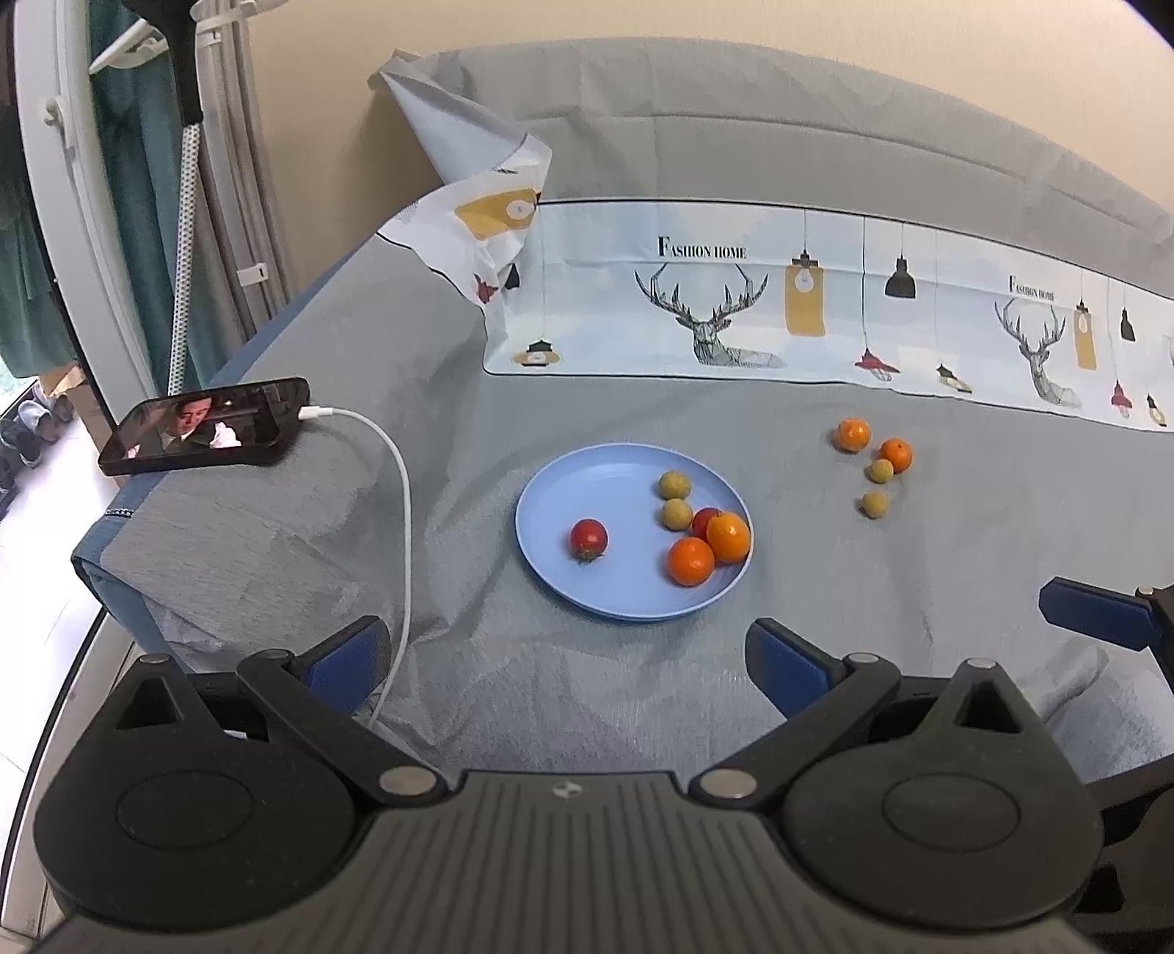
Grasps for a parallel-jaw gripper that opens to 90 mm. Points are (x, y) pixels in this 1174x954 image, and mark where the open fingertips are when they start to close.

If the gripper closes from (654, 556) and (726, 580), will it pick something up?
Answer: Yes

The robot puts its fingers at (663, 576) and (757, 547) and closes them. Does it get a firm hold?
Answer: Yes

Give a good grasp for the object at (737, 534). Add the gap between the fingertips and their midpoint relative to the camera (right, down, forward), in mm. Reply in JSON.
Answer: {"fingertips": [[663, 545], [759, 562]], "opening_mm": 80, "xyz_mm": [111, 51, 425]}

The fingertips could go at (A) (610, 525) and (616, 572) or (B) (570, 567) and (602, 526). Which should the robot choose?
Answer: B

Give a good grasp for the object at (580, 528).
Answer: [[559, 547], [619, 548]]

